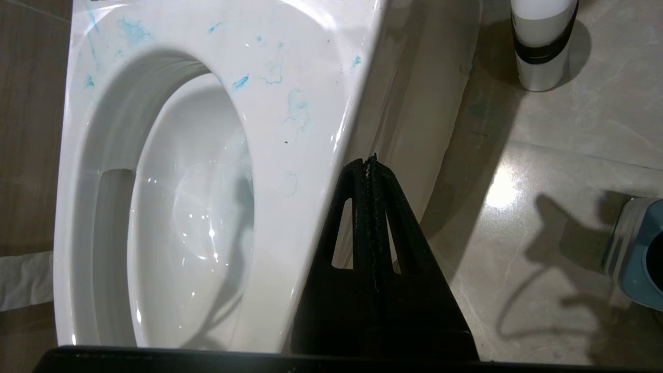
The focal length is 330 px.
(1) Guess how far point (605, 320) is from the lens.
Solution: 456 mm
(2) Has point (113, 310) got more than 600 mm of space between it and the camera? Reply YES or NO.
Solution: NO
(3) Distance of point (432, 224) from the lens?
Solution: 588 mm
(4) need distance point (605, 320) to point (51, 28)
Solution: 1014 mm
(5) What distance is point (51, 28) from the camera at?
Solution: 601 mm
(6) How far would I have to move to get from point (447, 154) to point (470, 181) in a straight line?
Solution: 61 mm
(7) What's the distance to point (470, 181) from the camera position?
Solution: 556 mm
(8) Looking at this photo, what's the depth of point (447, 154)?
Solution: 577 mm
